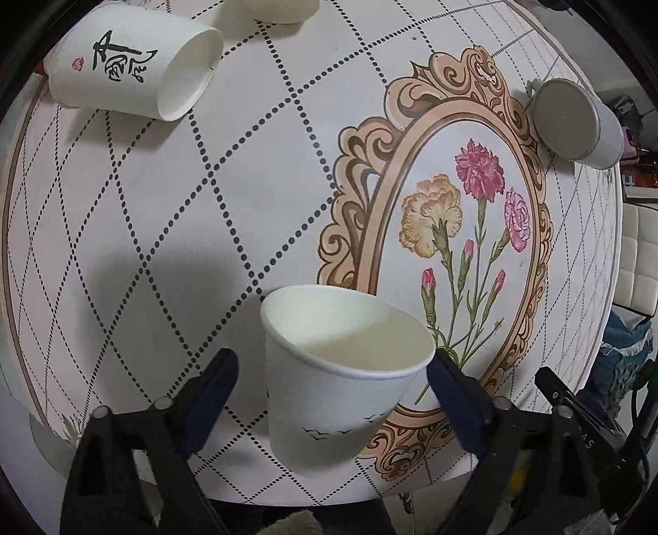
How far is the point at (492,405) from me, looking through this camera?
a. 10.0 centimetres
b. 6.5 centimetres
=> b
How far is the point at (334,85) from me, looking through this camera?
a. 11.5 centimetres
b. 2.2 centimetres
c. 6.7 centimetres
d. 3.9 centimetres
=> a
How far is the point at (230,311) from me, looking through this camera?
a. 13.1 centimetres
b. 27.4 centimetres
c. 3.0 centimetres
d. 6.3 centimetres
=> a
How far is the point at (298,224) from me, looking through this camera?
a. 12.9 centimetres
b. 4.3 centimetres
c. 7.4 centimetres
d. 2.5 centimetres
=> a
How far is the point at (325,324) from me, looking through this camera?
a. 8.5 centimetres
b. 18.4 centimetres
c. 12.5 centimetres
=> c
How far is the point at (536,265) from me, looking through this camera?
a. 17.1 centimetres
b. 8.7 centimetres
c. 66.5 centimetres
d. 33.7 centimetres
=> a
